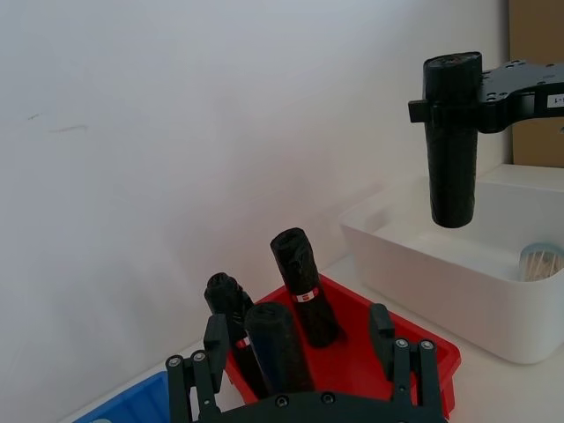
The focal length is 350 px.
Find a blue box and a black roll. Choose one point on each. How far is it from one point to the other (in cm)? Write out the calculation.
Blue box: at (142, 404), depth ≈ 38.2 cm
Black roll: at (291, 247), depth ≈ 39.2 cm
Gap across the image ≈ 24.0 cm
Depth gap = 39.2 − 38.2 = 1.0 cm
Distance = √(gap across the image² + depth gap²) = √(24.0² + 1.0²) = 24.0 cm
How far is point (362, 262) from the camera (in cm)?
51.4
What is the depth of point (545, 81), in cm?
24.4
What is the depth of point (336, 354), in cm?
43.1
